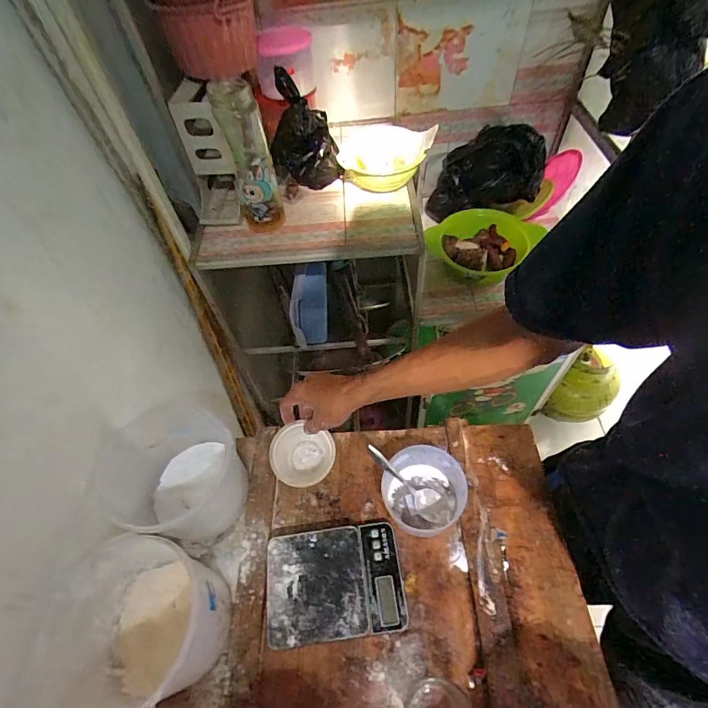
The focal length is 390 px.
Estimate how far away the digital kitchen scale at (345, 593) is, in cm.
52.2
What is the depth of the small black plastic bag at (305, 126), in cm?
68.4
